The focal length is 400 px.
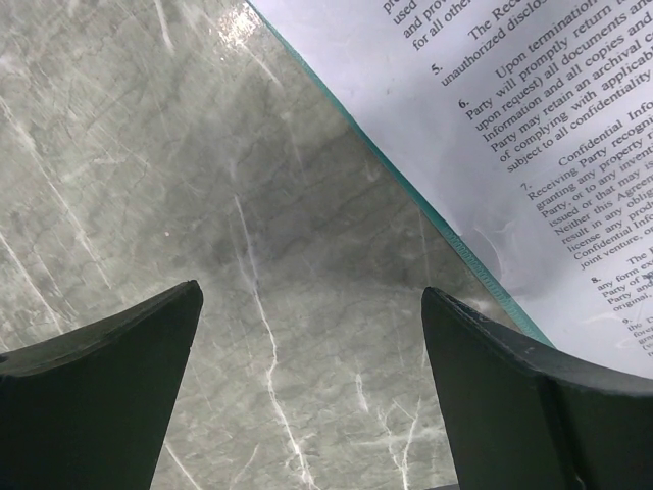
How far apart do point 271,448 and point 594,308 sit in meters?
0.178

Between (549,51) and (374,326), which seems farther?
(374,326)

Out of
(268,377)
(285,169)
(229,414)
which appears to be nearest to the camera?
(285,169)

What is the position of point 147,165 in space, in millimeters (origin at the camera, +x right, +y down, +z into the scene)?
(-63, -29, 140)

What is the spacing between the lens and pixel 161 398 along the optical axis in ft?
0.384

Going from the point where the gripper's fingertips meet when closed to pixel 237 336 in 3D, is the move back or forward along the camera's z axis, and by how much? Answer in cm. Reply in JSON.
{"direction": "forward", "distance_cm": 3.1}

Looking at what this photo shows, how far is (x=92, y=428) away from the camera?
8.3 cm

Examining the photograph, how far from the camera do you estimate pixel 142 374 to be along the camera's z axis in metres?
0.105

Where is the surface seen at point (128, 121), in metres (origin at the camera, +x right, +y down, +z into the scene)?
(-0.066, -0.042, 0.133)

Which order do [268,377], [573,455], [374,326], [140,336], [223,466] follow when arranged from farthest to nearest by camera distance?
[223,466], [268,377], [374,326], [140,336], [573,455]

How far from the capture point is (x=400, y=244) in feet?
0.477

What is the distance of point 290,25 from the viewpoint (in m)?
0.111

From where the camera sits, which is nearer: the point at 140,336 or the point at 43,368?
the point at 43,368

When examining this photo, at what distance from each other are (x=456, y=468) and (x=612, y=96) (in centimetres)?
11.3

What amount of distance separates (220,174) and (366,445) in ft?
0.535

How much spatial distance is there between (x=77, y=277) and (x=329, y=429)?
14.3 cm

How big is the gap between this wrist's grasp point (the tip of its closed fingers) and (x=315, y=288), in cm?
1.1

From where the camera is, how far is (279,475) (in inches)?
9.46

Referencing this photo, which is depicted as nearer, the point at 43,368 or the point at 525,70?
the point at 43,368

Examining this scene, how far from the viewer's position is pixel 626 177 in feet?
0.400

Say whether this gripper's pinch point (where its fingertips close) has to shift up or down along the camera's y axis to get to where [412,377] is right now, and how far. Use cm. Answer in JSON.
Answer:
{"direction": "down", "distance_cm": 4.1}

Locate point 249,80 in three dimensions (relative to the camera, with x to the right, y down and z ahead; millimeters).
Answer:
(-23, -51, 120)

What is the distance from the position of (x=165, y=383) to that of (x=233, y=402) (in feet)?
0.313

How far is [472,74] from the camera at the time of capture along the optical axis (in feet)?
0.368

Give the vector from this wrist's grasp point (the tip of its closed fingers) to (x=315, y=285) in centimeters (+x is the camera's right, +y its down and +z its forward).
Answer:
(0.2, -0.3, 1.0)

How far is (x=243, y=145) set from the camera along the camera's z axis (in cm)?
13.2

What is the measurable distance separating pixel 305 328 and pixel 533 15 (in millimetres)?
134
